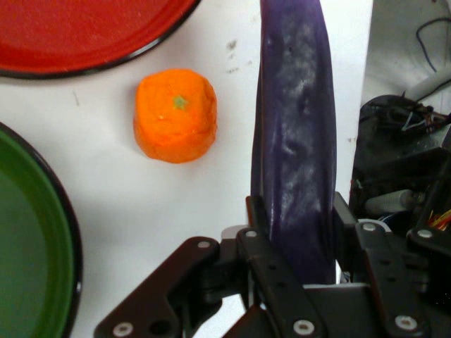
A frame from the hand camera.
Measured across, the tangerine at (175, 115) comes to 52 mm.
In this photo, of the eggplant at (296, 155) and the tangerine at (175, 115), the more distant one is the tangerine.
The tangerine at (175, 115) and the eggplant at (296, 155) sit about 103 mm from each other.
